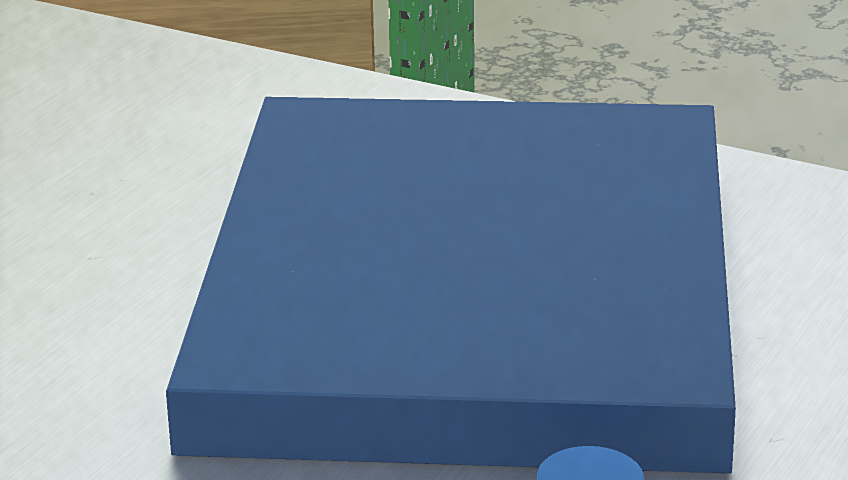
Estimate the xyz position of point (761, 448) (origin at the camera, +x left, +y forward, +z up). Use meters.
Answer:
(-0.121, 0.814, -0.075)

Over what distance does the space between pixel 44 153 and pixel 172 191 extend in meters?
0.07

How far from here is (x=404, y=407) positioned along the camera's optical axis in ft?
2.62

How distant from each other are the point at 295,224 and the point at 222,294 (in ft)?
0.20

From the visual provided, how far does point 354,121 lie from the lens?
992 mm

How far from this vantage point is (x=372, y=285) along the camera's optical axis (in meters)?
0.86

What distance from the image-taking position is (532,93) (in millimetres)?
3079

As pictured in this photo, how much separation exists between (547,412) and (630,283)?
0.293ft

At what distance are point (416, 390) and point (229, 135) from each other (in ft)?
0.93

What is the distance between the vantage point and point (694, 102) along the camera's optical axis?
3.04 meters

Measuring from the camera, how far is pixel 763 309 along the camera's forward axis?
901 millimetres

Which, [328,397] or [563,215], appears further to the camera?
[563,215]

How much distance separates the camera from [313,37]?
8.717ft

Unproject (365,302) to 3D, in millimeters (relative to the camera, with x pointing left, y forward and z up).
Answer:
(22, 854, -24)

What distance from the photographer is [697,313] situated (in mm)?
842

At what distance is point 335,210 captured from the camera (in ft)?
3.02

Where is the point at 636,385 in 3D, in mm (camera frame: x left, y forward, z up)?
(-75, 799, -51)

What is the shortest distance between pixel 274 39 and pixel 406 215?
1761 mm

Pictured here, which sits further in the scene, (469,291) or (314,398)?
(469,291)

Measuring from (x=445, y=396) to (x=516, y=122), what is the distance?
22.3 centimetres

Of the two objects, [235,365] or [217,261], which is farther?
[217,261]
